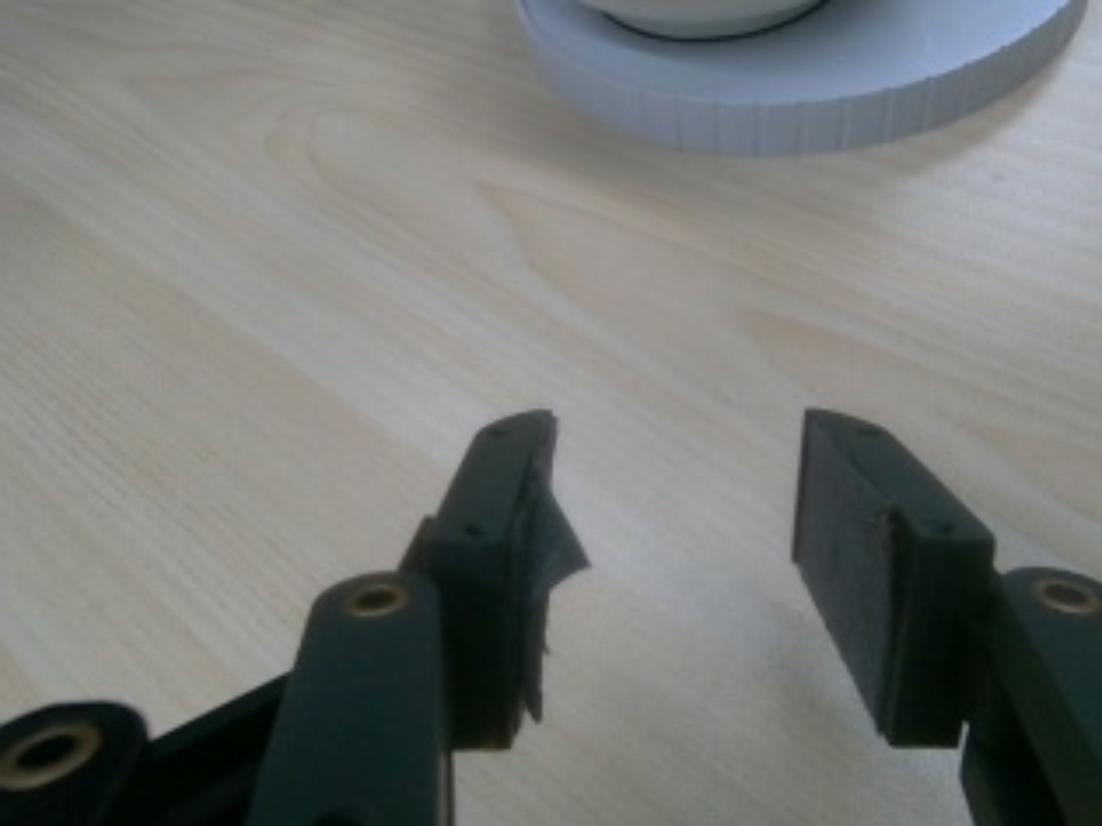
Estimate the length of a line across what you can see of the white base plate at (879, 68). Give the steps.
Real size ≈ 12.4 cm
Edge pixels: (547, 78), (1026, 78)
Size in pixels = 1026 - 547 = 479 px
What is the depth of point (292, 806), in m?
0.047
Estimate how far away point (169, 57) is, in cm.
26.9
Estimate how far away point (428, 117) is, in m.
0.224
